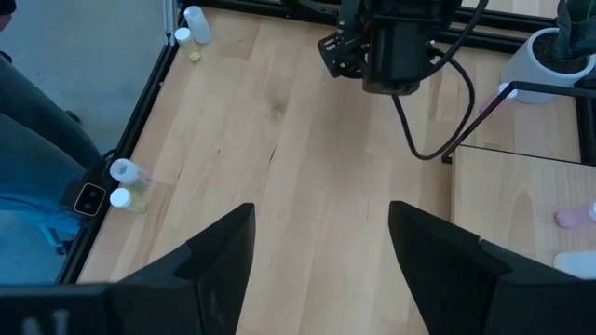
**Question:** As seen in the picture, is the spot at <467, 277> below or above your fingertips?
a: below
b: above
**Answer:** a

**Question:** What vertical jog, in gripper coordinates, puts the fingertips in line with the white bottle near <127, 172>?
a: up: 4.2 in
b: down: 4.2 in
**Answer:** b

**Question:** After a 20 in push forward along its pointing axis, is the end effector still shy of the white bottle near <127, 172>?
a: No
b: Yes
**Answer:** a

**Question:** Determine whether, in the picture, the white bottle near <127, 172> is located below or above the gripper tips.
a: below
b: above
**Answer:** b

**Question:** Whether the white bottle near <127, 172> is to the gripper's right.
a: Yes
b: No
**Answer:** b

